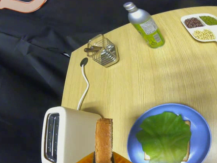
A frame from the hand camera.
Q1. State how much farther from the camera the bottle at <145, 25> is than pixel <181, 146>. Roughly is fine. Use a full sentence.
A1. Along the depth axis, the bottle at <145, 25> lies beyond pixel <181, 146> by 95 millimetres.

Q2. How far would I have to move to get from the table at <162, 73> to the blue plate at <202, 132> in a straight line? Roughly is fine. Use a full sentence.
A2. The straight-line distance between the table at <162, 73> and the blue plate at <202, 132> is 210 millimetres.

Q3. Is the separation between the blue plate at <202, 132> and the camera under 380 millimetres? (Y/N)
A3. Y

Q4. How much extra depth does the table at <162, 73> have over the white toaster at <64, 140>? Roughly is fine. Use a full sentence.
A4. Along the optical axis, the table at <162, 73> is offset behind the white toaster at <64, 140> by 99 millimetres.

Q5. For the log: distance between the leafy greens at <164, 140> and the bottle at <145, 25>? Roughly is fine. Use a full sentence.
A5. distance from the leafy greens at <164, 140> to the bottle at <145, 25> is roughly 319 millimetres

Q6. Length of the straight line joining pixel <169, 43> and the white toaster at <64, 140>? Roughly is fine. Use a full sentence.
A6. As the crow flies, pixel <169, 43> to the white toaster at <64, 140> is 438 millimetres.

